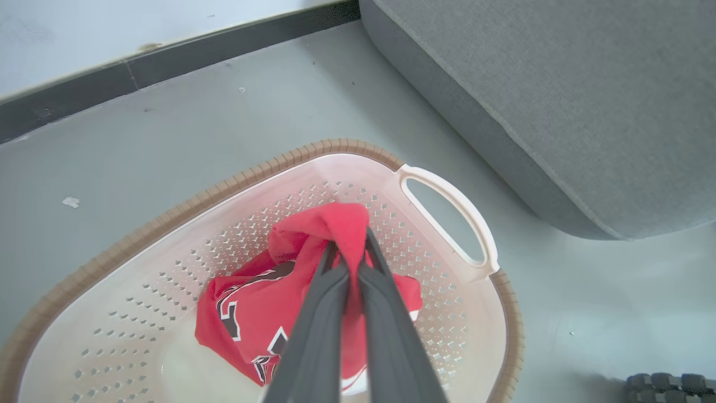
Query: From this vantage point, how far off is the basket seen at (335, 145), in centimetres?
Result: 22.4cm or so.
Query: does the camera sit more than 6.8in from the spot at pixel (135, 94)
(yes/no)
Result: Yes
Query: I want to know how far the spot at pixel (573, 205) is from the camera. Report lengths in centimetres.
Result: Depth: 33.7cm.
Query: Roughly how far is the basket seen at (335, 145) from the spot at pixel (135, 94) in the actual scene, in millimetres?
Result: Roughly 335mm in a straight line.
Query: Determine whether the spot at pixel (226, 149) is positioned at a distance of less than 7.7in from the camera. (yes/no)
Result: No
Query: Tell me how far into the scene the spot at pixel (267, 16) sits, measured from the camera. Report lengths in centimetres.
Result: 42.4cm.
